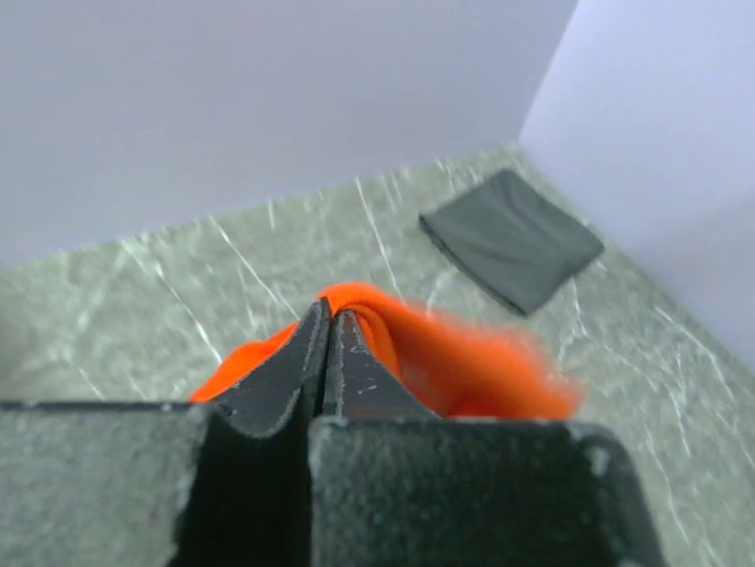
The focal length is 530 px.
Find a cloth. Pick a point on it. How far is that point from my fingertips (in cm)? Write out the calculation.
Where the fingertips would meet: at (334, 317), depth ~ 14.9 cm
Cloth: at (507, 237), depth ~ 77.1 cm
Ahead = object depth - fingertip depth = 77.1 - 14.9 = 62.2 cm
Right of the fingertips ~ 23.0 cm
Down from the fingertips ~ -4.3 cm
Total distance = sqrt(ahead**2 + right**2 + down**2) = sqrt(62.2**2 + 23.0**2 + (-4.3)**2) = 66.5 cm
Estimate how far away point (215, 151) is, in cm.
67.4
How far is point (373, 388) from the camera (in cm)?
8.7
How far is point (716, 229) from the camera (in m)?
0.720
